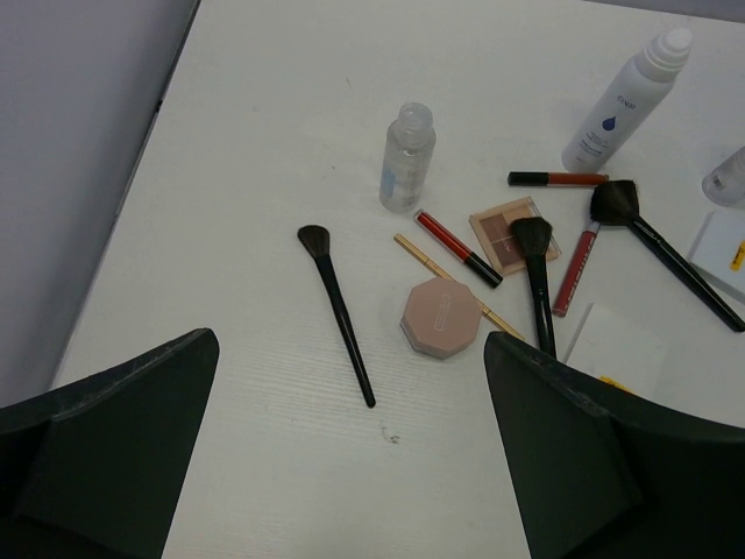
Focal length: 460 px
**To pick up the tall white bottle, how wide is it across (inches)?**
1.7 inches

**How long is the tall white bottle from one end to the other (inches)?**
6.0 inches

**what is distance of the black brush to the camera
I need it in inches.**
15.7 inches

**Quick check: how far is the black brush located at x=338, y=315 from the tall white bottle located at x=623, y=103 (inches)?**
11.9 inches

